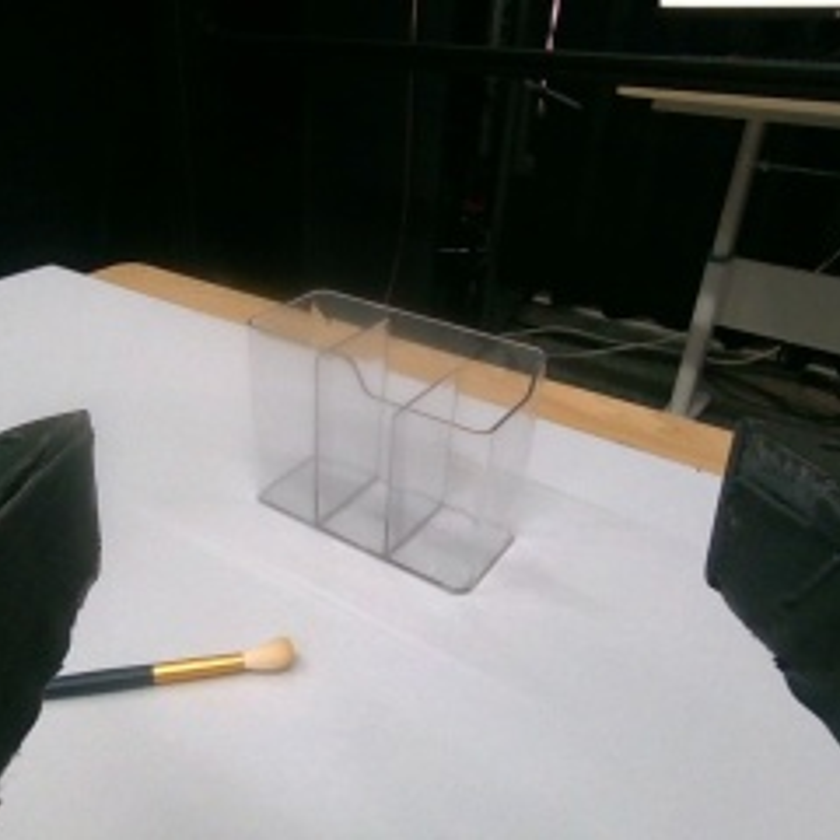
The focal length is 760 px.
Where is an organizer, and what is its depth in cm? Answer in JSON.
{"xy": [393, 435], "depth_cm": 32.8}
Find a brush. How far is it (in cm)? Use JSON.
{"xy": [190, 670], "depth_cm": 29.6}
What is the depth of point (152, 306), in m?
0.647
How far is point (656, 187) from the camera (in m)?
2.034
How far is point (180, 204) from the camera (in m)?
1.628
